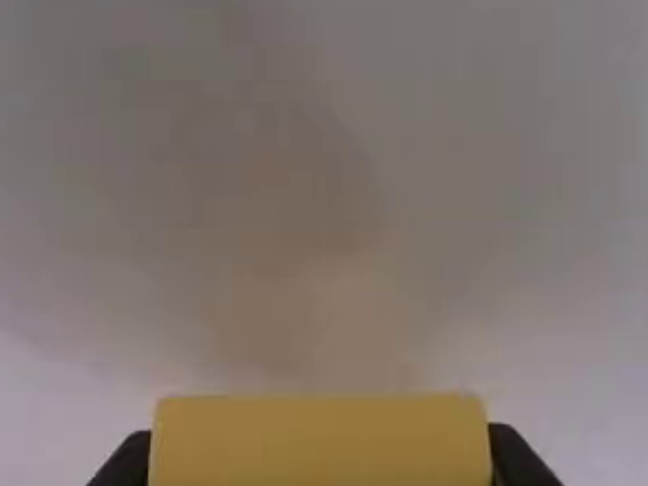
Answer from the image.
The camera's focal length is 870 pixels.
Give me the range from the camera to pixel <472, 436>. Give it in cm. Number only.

8.3

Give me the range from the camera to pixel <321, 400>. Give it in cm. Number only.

8.5

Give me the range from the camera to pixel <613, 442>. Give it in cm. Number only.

13.5

